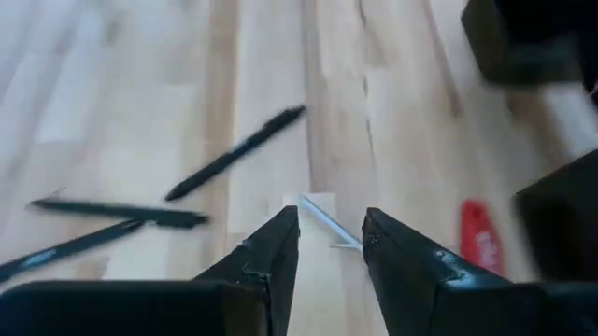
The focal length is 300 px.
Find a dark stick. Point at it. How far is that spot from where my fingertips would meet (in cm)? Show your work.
Where the fingertips would meet: pixel (332, 221), depth: about 10.9 cm
Dark stick: pixel (277, 124), depth: about 27.3 cm
Forward = object depth - fingertip depth = 27.3 - 10.9 = 16.4 cm
Right of the fingertips: about -3.4 cm
Down from the fingertips: about -5.9 cm
Total distance = sqrt(forward^2 + right^2 + down^2) = sqrt(16.4^2 + (-3.4)^2 + (-5.9)^2) = 17.8 cm
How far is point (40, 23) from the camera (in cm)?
33.3
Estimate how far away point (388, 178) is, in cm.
26.0
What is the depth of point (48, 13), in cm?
34.0
